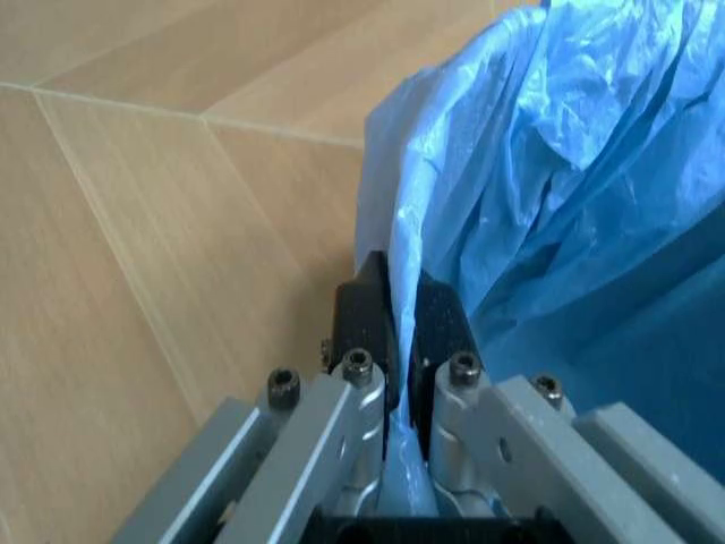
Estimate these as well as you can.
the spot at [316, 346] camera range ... 0.367 m
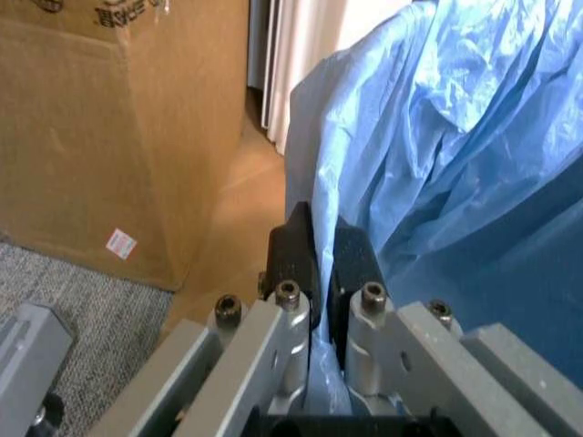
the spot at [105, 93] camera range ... 0.258 m
